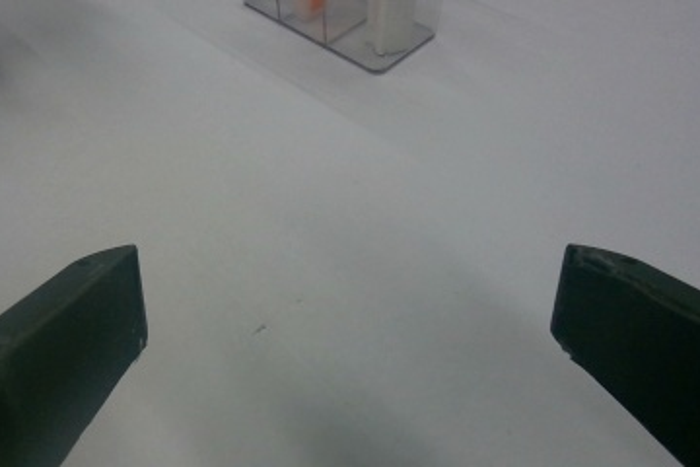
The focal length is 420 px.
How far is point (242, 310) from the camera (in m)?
0.17
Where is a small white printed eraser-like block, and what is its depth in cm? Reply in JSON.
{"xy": [389, 39], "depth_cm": 24.8}
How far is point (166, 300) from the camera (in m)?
0.17
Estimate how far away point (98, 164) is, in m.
0.22
